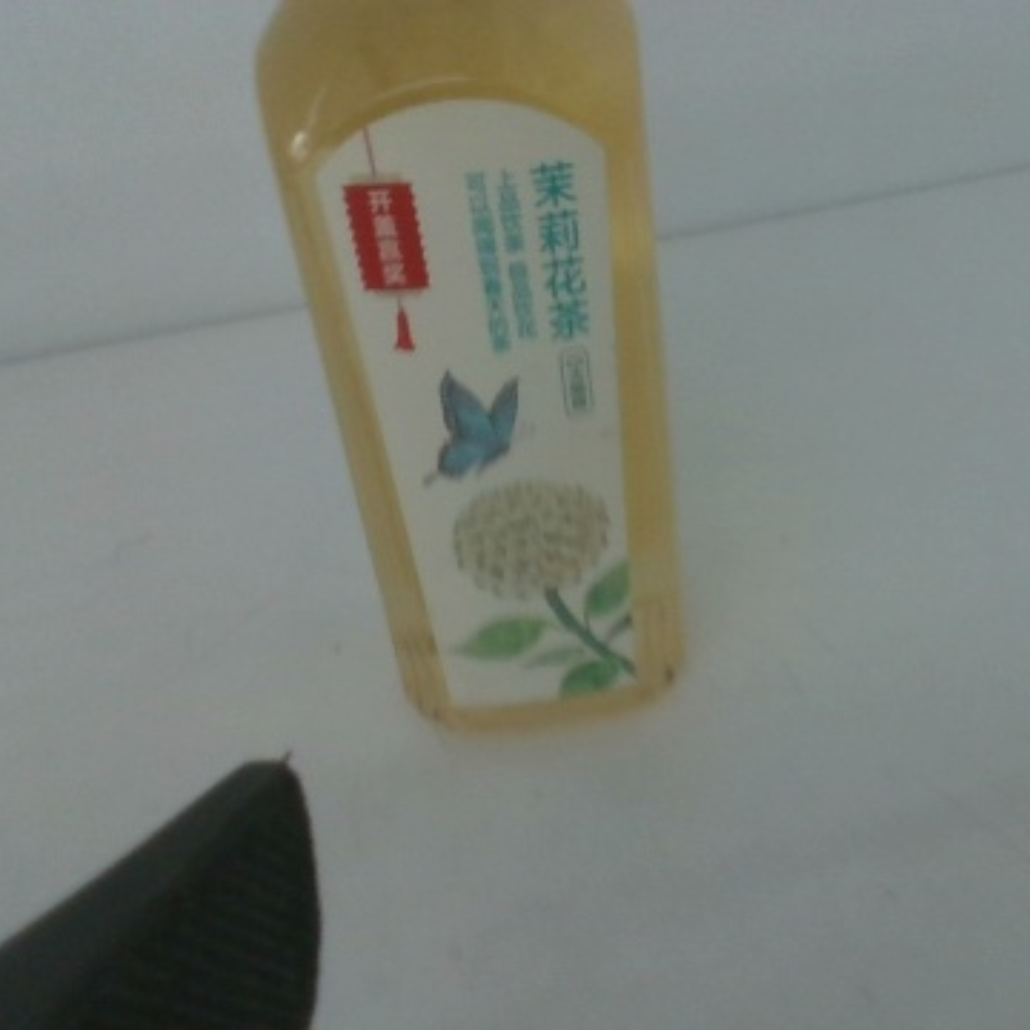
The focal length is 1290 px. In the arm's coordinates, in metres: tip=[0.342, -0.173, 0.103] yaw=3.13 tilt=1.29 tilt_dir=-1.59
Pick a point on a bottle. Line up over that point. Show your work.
Bottle: pixel (496, 373)
Going straight down, the gripper lands: below the image
Gap right in the image ≈ -0.030 m
Gap up in the image ≈ 0.111 m
Image right, in the arm's axes = (cos(yaw), sin(yaw)) = (cos(3.13), sin(3.13)) = (-1.000, 0.012)
Image up, in the arm's axes = (-sin(yaw), cos(yaw)) = (-0.012, -1.000)
Move = gap right * image right + gap up * image up = -0.030 * (-1.000, 0.012) + 0.111 * (-0.012, -1.000) = (0.029, -0.111) m
Target = tip + move = (0.342, -0.173) + (0.029, -0.111) = (0.371, -0.284) m
Distance to move = sqrt(0.029^2 + (-0.111)^2) = 0.115 m
Lined up to begin with (within 0.02 m)? 0.115 >= 0.02, so no
